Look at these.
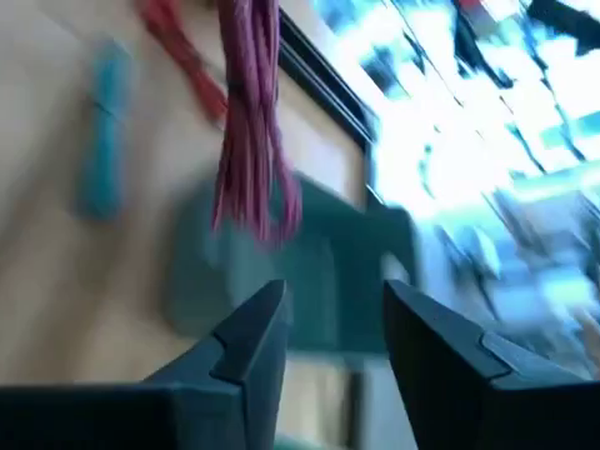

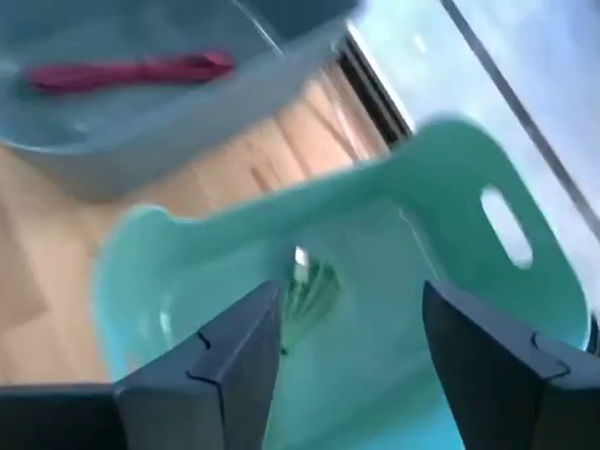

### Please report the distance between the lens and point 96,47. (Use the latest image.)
0.4 m

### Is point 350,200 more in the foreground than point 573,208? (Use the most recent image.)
Yes

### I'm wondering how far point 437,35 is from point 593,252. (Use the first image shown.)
2.0 m

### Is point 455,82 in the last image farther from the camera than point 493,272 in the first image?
No

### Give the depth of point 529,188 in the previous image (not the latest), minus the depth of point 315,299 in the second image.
3.0 m

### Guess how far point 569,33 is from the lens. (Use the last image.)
1.9 m

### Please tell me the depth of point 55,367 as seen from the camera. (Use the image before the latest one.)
0.3 m

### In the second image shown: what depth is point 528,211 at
0.3 m

